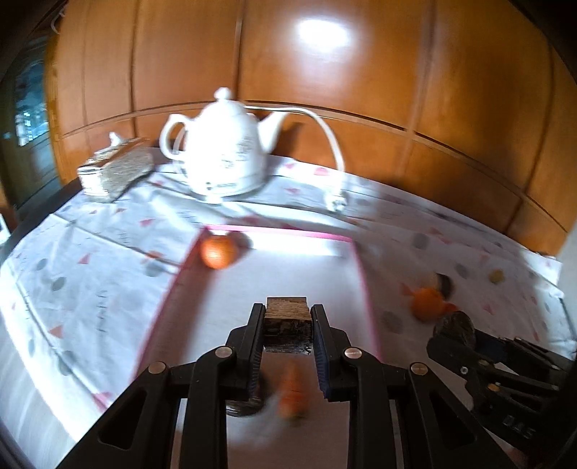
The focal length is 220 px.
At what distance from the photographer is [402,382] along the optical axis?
2.43 inches

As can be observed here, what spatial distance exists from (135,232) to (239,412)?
302 millimetres

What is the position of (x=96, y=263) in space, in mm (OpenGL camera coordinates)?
(-277, -17, -235)

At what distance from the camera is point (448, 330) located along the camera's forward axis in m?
0.119

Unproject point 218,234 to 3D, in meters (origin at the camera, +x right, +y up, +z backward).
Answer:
(-0.086, 0.022, -0.271)

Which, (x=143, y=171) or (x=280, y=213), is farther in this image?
(x=143, y=171)

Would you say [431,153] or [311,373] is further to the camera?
[431,153]

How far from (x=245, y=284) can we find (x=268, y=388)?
114 mm

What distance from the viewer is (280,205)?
36.8 centimetres

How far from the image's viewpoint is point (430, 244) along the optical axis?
32.0 cm

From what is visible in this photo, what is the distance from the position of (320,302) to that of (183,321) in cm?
14.0

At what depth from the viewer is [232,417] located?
13.2 cm

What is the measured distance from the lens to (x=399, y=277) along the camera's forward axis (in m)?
0.268

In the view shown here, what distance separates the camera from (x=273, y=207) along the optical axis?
33.8cm

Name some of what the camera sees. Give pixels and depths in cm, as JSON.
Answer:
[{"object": "silver tissue box", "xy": [115, 171], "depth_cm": 35.0}, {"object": "white electric kettle", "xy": [225, 152], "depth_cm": 31.7}, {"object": "small orange fruit", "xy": [217, 251], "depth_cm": 23.3}]

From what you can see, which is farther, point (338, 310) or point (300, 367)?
point (338, 310)

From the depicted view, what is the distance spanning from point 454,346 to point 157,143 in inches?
30.05

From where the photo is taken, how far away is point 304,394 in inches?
6.03
